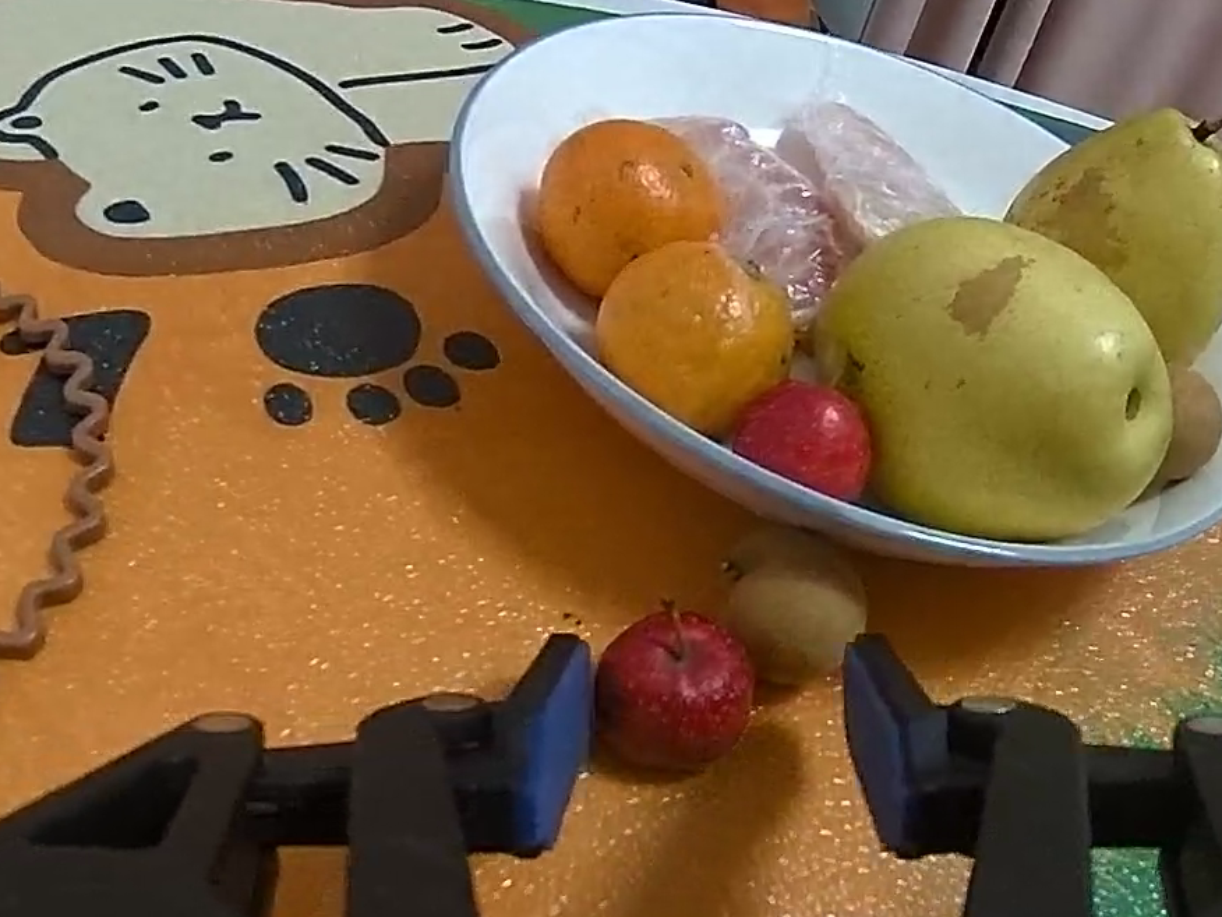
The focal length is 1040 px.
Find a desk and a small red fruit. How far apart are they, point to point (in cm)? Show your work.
Desk: at (204, 543), depth: about 17.0 cm
Small red fruit: at (674, 686), depth: about 15.8 cm
Difference across the image: about 8.8 cm
Depth difference = 17.0 - 15.8 = 1.2 cm
Straight-line distance = sqrt(difference across the image^2 + depth difference^2) = sqrt(8.8^2 + 1.2^2) = 8.9 cm
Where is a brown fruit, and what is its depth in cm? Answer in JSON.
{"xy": [797, 606], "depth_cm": 17.2}
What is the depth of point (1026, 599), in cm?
21.9
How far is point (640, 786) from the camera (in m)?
0.163
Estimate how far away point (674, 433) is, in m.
0.167
